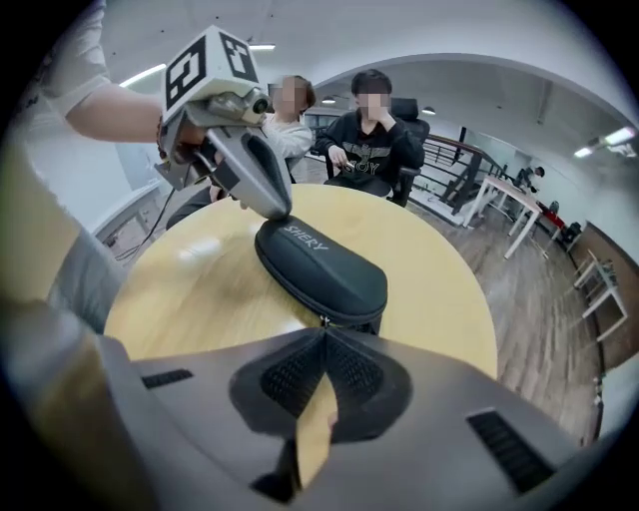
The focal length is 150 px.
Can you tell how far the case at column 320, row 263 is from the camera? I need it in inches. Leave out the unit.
5.0
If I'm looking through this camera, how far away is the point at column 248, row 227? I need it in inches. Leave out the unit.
9.8
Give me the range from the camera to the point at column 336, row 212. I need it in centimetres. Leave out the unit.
28.5
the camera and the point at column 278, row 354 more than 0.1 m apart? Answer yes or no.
No
